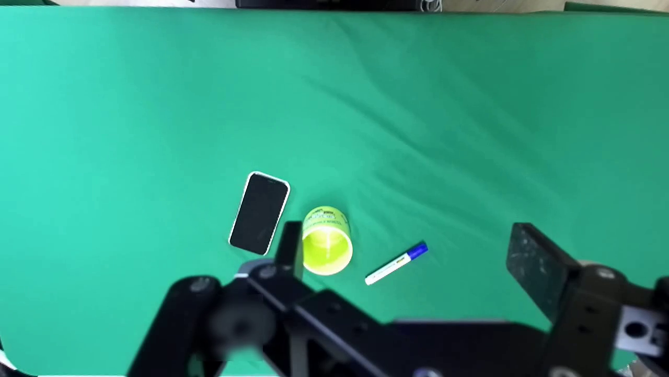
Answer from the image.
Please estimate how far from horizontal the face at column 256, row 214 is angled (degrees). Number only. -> 1
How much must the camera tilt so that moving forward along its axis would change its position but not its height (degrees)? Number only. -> 72
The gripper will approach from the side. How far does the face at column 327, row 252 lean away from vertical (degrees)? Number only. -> 35
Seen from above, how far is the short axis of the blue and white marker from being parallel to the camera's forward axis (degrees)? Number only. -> 36
